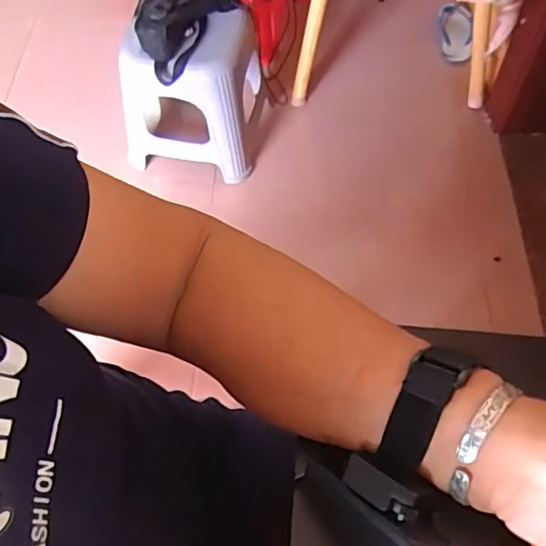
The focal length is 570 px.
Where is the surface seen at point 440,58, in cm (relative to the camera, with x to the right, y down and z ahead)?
(49.2, -63.2, 169.5)

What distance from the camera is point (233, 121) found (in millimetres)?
1260

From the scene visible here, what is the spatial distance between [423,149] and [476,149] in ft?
0.425

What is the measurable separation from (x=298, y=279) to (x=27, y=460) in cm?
16.6

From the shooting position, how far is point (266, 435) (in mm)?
494

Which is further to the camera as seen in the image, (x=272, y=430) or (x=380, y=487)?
(x=272, y=430)

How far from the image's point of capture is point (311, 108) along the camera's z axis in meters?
1.530

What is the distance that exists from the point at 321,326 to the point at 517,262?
1.124 metres

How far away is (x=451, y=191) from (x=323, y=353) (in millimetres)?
1256

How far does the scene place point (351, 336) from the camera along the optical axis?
0.294 meters

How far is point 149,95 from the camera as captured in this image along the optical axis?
53.25 inches

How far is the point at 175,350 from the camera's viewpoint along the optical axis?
0.367 m

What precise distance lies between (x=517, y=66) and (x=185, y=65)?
2.598 ft

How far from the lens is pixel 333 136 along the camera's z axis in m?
1.503

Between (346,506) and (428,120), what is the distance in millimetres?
1415

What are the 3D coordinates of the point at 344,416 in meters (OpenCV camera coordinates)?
(0.035, 0.070, 0.279)

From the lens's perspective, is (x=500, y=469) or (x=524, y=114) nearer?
(x=500, y=469)

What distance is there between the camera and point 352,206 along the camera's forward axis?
1439 mm

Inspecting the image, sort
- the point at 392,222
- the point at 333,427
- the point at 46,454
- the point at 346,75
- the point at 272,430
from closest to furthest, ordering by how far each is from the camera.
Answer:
the point at 46,454, the point at 333,427, the point at 272,430, the point at 392,222, the point at 346,75

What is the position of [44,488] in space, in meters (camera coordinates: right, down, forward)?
(-0.096, 0.091, 0.235)

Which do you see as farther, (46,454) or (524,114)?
(524,114)

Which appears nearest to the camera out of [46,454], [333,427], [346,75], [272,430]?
[46,454]

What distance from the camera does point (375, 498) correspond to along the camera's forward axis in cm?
25.7
